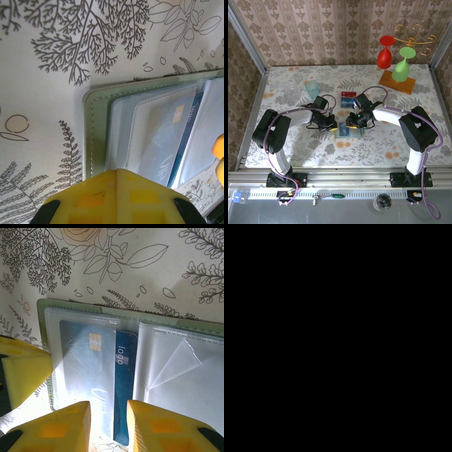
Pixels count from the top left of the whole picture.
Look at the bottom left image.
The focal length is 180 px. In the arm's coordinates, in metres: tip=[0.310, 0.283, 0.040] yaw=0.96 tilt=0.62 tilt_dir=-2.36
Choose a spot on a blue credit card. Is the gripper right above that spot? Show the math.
Blue credit card: pixel (124, 382)
Going straight down, the gripper lands at: (129, 388)
Error right in the picture ≈ -0.004 m
Error up in the picture ≈ 0.004 m
Picture right, in the arm's axes = (cos(yaw), sin(yaw)) = (cos(0.96), sin(0.96)) = (0.574, 0.819)
Picture up, in the arm's axes = (-sin(yaw), cos(yaw)) = (-0.819, 0.574)
Move = error right × picture right + error up × picture up = -0.004 × (0.574, 0.819) + 0.004 × (-0.819, 0.574) = (-0.006, -0.001) m
Goal = tip + move = (0.310, 0.283) + (-0.006, -0.001) = (0.304, 0.282) m
Length of the move = √((-0.006)² + (-0.001)²) = 0.006 m
Lined up (within 0.02 m)? 0.006 < 0.02, so yes
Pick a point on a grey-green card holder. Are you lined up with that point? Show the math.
Grey-green card holder: pixel (43, 311)
Going straight down, the gripper lands at: (129, 388)
Error right in the picture ≈ -0.079 m
Error up in the picture ≈ 0.040 m
Picture right, in the arm's axes = (cos(yaw), sin(yaw)) = (cos(0.96), sin(0.96)) = (0.574, 0.819)
Picture up, in the arm's axes = (-sin(yaw), cos(yaw)) = (-0.819, 0.574)
Move = error right × picture right + error up × picture up = -0.079 × (0.574, 0.819) + 0.040 × (-0.819, 0.574) = (-0.078, -0.042) m
Goal = tip + move = (0.310, 0.283) + (-0.078, -0.042) = (0.232, 0.241) m
Length of the move = √((-0.078)² + (-0.042)²) = 0.089 m
Lined up (within 0.02 m)? 0.089 ≥ 0.02, so no
